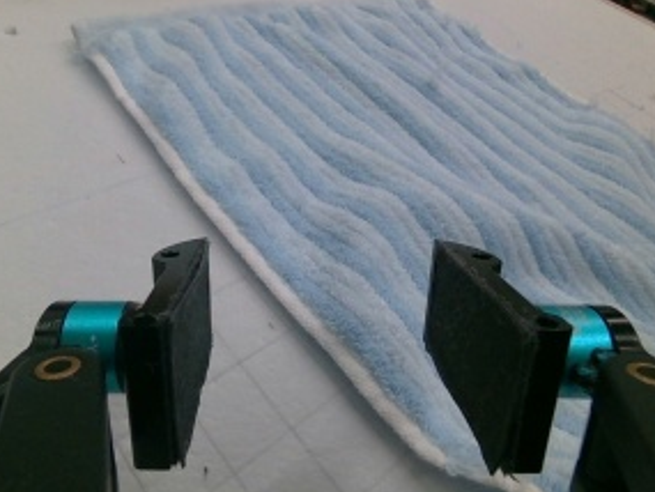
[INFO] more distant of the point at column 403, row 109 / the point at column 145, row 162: The point at column 403, row 109.
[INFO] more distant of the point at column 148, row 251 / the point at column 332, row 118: The point at column 332, row 118.
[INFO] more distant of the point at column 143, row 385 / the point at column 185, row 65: The point at column 185, row 65.
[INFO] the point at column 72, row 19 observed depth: 9.4 inches.
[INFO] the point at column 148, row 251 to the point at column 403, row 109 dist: 6.5 inches.
